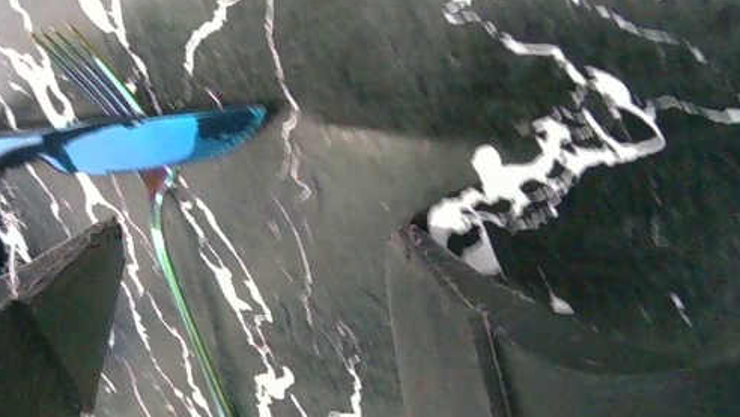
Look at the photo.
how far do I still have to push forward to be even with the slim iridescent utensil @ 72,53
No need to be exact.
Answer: 3 inches ahead.
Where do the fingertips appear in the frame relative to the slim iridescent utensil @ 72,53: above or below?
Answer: In the frame, the fingertips are below the slim iridescent utensil @ 72,53.
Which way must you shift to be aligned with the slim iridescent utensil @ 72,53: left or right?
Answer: Left, I think.
